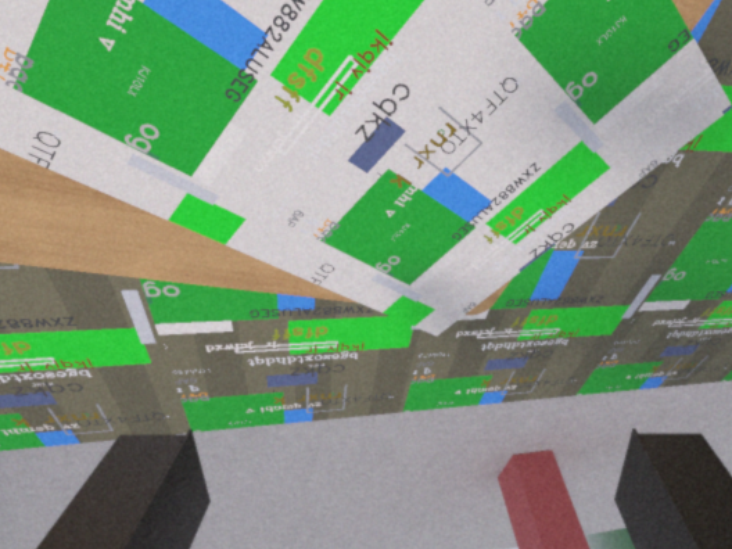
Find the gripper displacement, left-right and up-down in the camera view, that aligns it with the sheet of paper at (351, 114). left 1.0 inches, up 2.1 inches
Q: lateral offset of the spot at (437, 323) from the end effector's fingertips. right 0.6 inches
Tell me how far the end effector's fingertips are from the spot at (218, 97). 6.5 inches
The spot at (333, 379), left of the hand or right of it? left
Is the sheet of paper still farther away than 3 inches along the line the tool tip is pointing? yep
